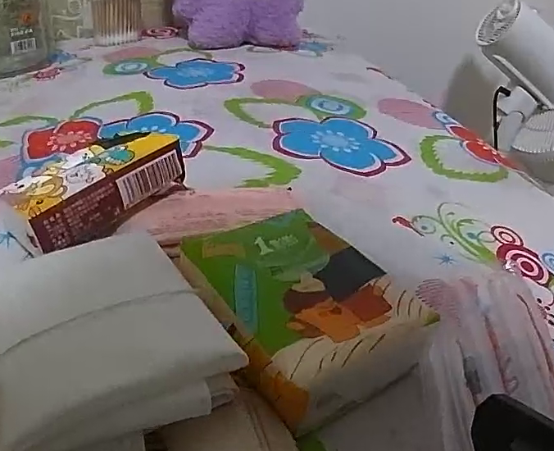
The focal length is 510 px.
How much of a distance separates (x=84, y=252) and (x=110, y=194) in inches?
1.59

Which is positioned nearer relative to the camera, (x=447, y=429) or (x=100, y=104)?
(x=447, y=429)

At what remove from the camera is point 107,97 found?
36.3 centimetres

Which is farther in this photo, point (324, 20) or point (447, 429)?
point (324, 20)

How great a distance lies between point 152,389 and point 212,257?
58 mm

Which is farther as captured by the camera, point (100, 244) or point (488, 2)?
point (488, 2)

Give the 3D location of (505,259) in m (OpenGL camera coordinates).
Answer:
(0.106, -0.011, -0.218)

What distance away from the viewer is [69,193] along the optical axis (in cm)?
18.1

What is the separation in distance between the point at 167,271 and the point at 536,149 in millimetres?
654

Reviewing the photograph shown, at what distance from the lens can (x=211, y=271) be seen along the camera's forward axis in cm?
15.6

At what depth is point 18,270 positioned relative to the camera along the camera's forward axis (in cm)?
14.9

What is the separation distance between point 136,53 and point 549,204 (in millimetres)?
395

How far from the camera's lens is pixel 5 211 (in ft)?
0.61

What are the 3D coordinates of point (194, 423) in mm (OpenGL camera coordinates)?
(-21, -50, -119)

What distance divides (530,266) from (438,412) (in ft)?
0.36

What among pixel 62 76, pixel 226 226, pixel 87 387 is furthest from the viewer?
pixel 62 76

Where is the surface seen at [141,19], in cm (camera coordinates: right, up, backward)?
(-14.7, 24.7, -53.7)

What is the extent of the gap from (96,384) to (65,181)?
10.5 centimetres

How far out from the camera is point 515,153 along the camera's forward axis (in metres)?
0.69

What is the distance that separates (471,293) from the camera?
0.18 metres

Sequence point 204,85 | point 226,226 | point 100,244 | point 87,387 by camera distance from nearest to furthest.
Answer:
point 87,387 → point 100,244 → point 226,226 → point 204,85

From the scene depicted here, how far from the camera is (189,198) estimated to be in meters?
0.22

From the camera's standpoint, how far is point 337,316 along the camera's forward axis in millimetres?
143
